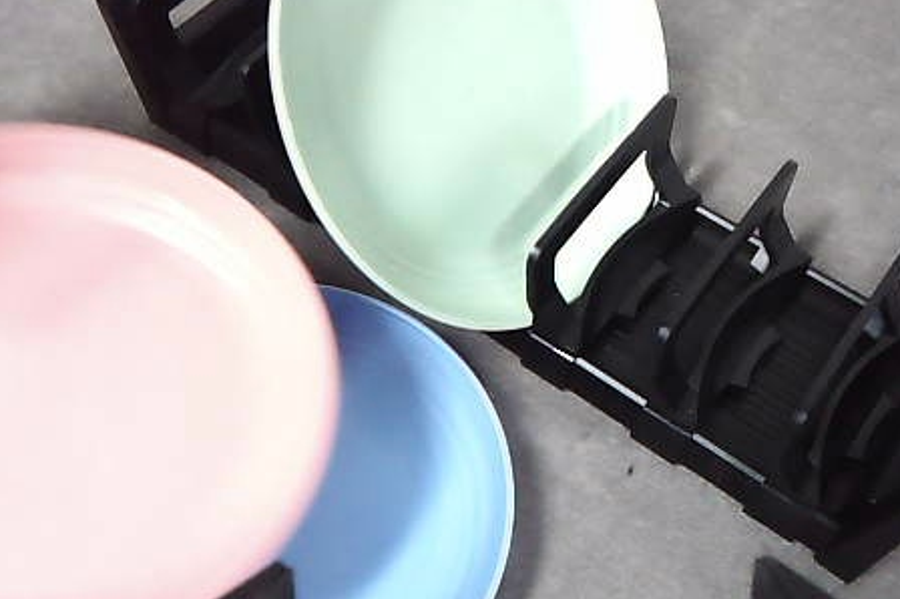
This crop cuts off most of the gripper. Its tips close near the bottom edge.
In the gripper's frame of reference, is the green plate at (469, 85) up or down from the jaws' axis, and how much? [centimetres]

4.7 cm up.

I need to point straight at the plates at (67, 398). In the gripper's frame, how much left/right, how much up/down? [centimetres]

16.2 cm left, 5.4 cm down.

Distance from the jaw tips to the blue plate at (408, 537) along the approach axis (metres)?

0.211 m.

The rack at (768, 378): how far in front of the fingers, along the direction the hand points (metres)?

0.268 m.

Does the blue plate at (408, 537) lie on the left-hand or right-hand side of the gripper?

Left.

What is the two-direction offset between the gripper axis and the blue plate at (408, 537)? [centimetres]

4.6 cm left, 12.1 cm down.

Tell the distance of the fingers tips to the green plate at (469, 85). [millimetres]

303 mm.

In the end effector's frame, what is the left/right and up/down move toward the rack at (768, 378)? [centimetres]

10.9 cm right, 7.5 cm down.

